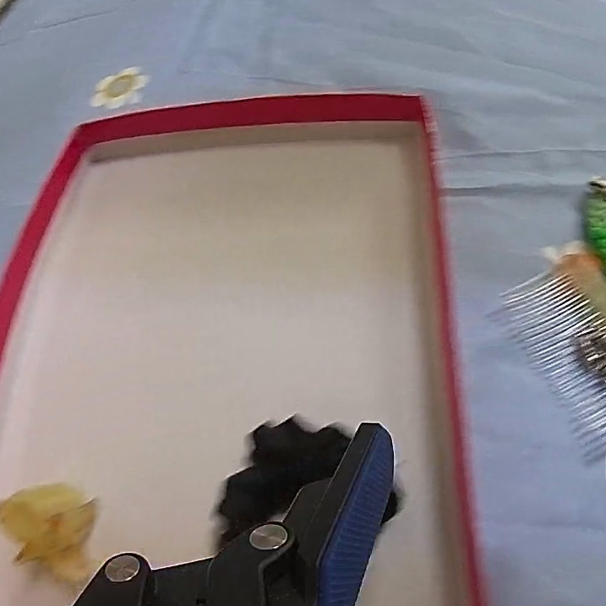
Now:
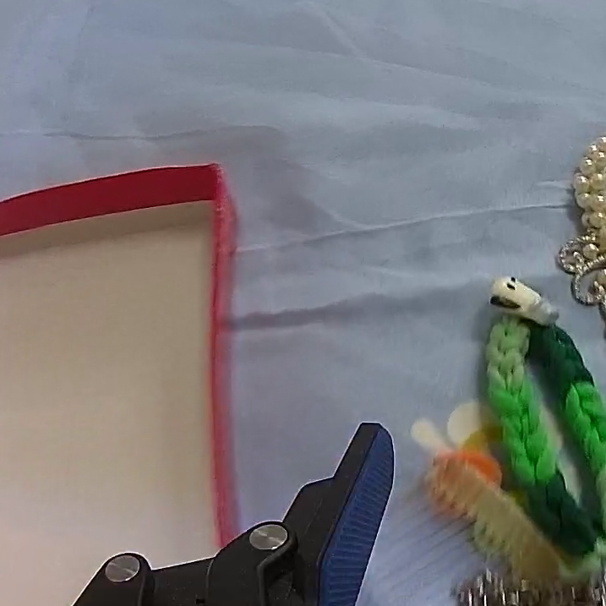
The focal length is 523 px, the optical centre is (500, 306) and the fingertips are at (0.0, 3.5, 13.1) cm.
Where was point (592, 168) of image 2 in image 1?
out of view
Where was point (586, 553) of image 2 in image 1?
out of view
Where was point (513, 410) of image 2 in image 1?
[605, 236]
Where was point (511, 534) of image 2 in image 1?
out of view
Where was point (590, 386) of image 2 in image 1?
out of view
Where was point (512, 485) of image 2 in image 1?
out of view
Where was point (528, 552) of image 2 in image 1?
out of view
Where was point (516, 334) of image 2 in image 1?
[605, 203]
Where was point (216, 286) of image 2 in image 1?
[430, 167]
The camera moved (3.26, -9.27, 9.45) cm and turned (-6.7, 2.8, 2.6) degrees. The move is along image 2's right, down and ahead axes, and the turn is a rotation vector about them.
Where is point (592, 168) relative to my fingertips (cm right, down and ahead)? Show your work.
Same point in image 1: out of view, so can't triangulate
Estimated depth ≈ 19.4 cm
Right of the camera ≈ 3.6 cm
Down from the camera ≈ -5.3 cm
Offset = (right, down, depth) - fingertips = (3.6, -5.3, 19.4) - (0.0, 3.5, 13.1) = (3.6, -8.8, 6.3) cm
Between the fingers? no
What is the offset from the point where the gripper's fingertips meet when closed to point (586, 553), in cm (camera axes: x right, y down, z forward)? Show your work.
Same point in image 1: out of view, so can't triangulate
Estimated depth ≈ 13.0 cm
Right of the camera ≈ 2.4 cm
Down from the camera ≈ 6.7 cm
Offset = (right, down, depth) - fingertips = (2.4, 6.7, 13.0) - (0.0, 3.5, 13.1) = (2.4, 3.2, -0.1) cm
Between the fingers? no
